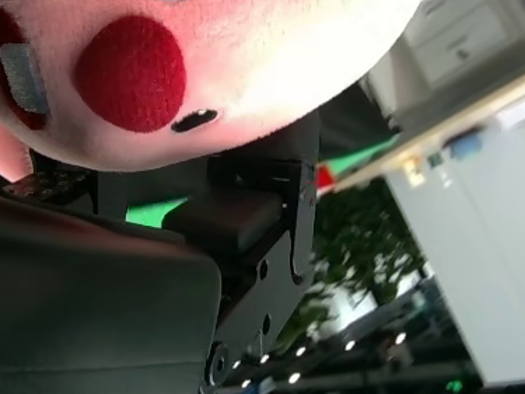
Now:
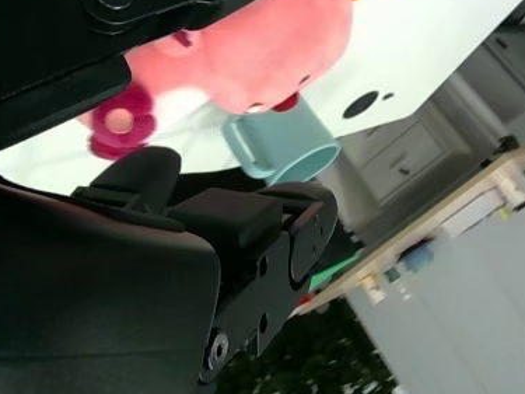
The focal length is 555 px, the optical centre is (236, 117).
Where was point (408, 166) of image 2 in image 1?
[467, 49]
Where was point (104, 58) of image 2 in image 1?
on the gripper
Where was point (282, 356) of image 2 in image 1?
[318, 224]
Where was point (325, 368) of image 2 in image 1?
[359, 238]
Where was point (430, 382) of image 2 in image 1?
[459, 266]
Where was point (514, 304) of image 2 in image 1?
out of view
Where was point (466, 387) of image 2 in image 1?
[495, 275]
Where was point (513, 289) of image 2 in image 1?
out of view
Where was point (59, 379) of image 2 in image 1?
on the gripper
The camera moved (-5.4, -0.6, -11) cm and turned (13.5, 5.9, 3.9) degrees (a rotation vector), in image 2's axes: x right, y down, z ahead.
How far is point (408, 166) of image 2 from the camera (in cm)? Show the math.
In image 1: (467, 49)
Lens distortion: small
With the camera's turn undone = (467, 49) rotated by (-13.5, -5.9, -3.9) degrees = (401, 167)
Disparity in x = 401 − 408 = -7 px, too small to triangulate
Depth by eye ≈ 211.1 cm
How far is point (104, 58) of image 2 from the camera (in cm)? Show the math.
In image 1: it moves with the camera, so can't triangulate
Depth by eye ≈ 8.9 cm
